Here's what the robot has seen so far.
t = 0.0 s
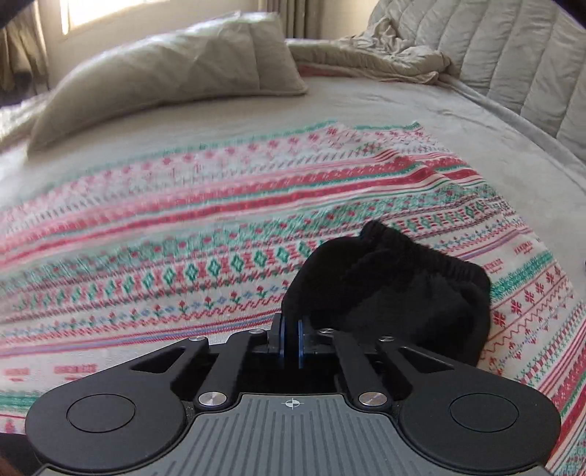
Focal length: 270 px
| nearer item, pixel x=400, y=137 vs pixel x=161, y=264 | Pixel x=161, y=264. |
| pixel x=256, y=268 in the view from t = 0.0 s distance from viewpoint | 19 cm. |
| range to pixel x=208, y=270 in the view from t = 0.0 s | 19 cm. |
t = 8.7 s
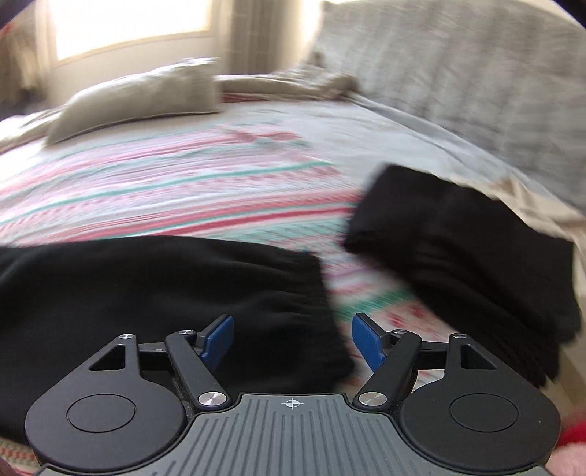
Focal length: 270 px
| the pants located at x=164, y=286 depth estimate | 21 cm. |
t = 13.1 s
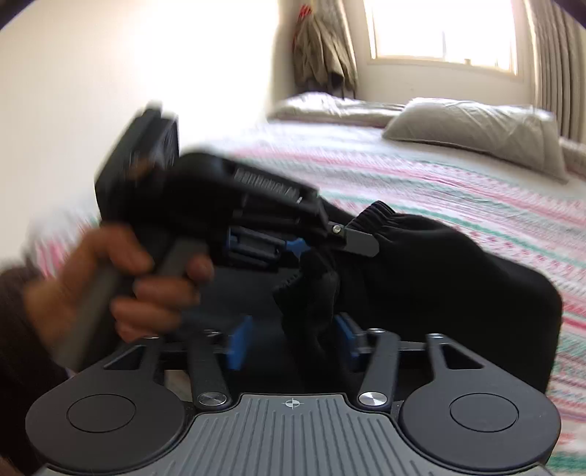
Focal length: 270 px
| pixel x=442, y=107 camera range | 76 cm. |
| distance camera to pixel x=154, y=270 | 14 cm. |
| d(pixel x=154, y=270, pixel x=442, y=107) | 100 cm. |
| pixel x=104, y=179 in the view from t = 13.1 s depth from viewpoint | 12 cm. |
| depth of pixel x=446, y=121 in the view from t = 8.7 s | 68 cm. |
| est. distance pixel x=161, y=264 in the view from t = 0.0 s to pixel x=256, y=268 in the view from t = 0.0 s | 7 cm. |
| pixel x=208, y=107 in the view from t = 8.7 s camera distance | 76 cm. |
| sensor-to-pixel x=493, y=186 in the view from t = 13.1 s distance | 48 cm. |
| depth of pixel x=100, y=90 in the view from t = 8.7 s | 65 cm. |
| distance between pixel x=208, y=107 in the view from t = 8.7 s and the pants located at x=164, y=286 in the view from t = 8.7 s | 76 cm. |
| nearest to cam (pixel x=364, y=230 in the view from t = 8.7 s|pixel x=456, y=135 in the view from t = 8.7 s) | Pixel x=364, y=230 in the view from t = 8.7 s. |
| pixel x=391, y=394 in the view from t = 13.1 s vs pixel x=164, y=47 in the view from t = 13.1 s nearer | Pixel x=391, y=394 in the view from t = 13.1 s. |
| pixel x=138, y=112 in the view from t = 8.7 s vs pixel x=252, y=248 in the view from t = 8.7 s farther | Pixel x=138, y=112 in the view from t = 8.7 s. |
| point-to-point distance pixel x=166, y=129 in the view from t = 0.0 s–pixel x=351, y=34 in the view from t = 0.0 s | 175 cm. |
